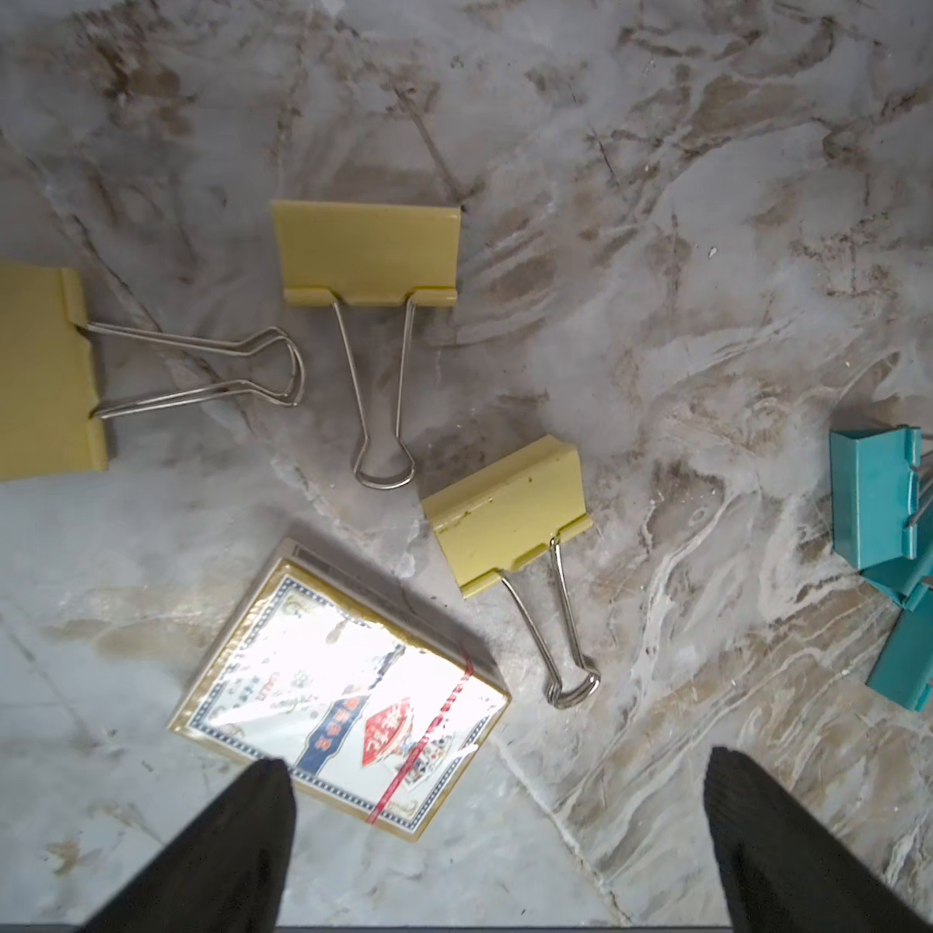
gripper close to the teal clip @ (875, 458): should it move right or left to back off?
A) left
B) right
A)
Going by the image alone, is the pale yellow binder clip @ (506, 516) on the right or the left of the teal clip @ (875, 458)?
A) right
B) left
B)
